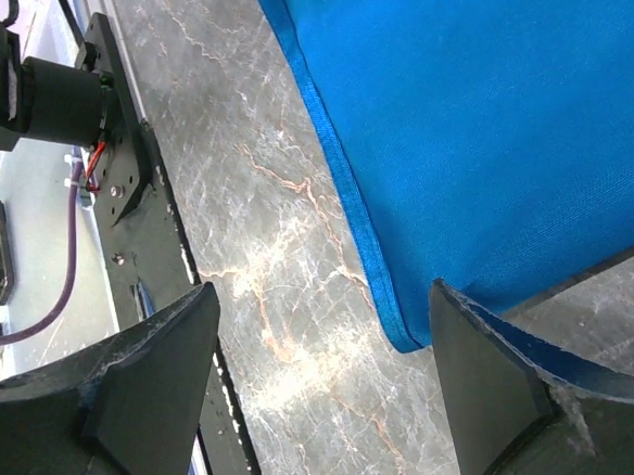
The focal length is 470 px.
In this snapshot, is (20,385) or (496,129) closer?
(20,385)

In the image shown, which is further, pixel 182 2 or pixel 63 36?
pixel 63 36

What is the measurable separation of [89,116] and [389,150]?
28.6 centimetres

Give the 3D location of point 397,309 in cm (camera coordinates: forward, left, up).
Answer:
(17.6, -3.1, -2.7)

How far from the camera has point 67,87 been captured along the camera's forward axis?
0.362 meters

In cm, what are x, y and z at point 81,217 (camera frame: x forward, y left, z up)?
(45.6, 22.6, 1.9)

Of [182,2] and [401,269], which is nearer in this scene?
[401,269]

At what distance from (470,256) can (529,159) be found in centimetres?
3.7

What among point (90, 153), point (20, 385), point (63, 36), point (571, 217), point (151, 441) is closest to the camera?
point (20, 385)

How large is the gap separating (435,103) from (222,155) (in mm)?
152

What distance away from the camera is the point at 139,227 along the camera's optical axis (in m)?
0.362

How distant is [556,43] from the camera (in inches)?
5.61

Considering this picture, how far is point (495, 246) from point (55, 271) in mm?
499

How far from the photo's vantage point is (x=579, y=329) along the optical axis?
139 mm

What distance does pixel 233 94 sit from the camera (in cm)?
27.9

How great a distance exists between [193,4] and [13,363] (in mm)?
566

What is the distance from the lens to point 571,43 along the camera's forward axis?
5.49 inches

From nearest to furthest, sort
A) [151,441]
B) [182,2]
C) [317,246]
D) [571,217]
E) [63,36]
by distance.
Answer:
[151,441]
[571,217]
[317,246]
[182,2]
[63,36]

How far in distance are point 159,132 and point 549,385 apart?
0.333 meters

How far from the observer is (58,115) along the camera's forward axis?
36.1 cm

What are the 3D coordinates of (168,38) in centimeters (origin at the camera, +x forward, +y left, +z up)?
(34.4, 10.8, 14.5)

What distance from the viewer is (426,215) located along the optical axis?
173 millimetres

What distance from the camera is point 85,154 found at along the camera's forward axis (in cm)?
45.8
